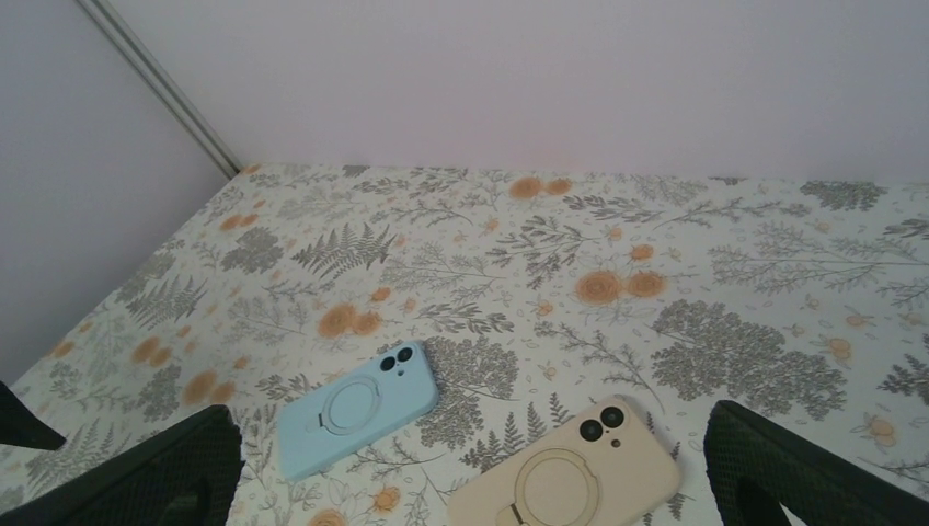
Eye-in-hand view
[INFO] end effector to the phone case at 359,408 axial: 24.7 centimetres.
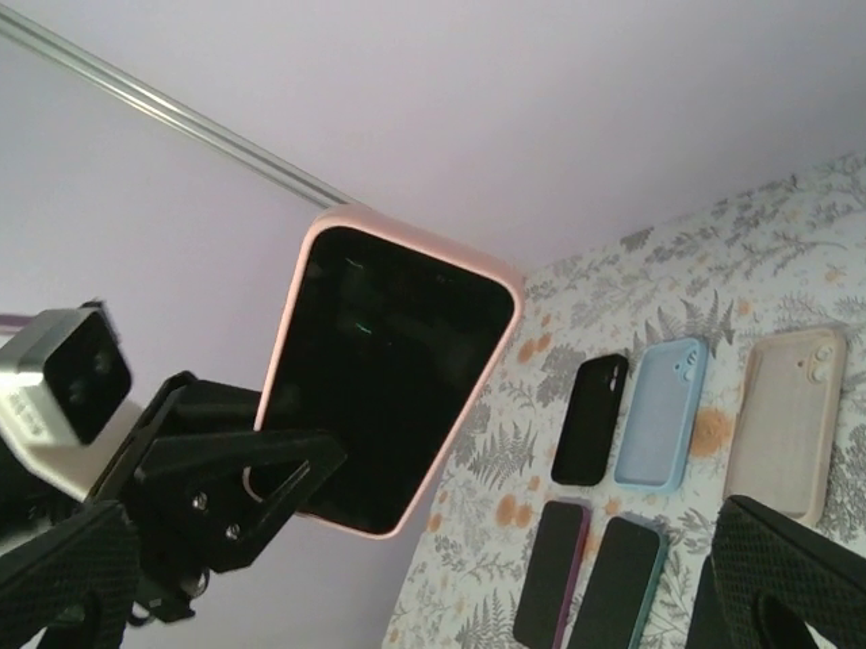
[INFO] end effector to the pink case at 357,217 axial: 10.7 centimetres.
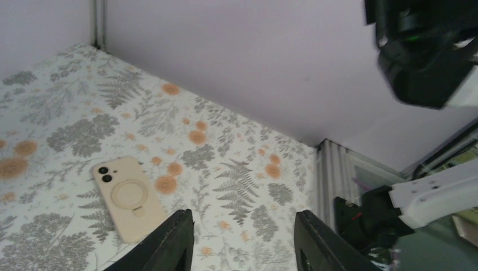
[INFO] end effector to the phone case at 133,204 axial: 24.2 centimetres.
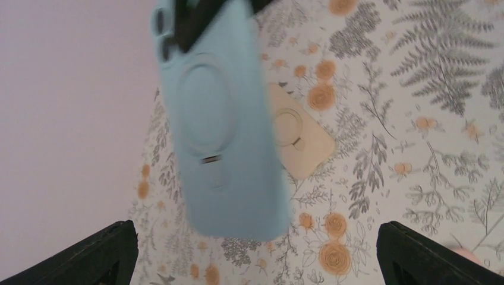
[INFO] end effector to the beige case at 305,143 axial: 25.0 centimetres.
